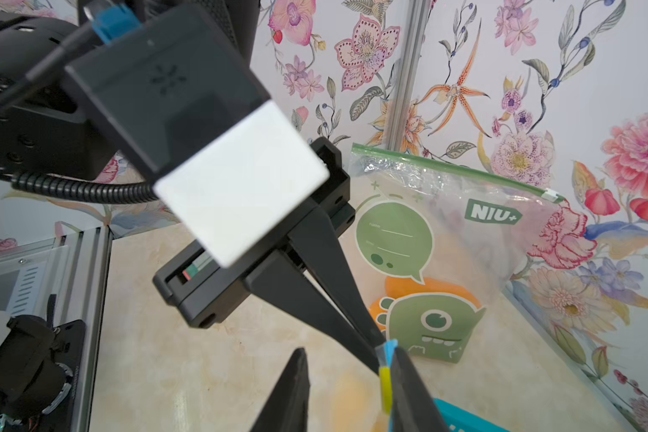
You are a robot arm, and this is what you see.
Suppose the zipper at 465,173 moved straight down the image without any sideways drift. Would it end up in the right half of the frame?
Yes.
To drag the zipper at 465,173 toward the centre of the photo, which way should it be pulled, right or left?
Left.
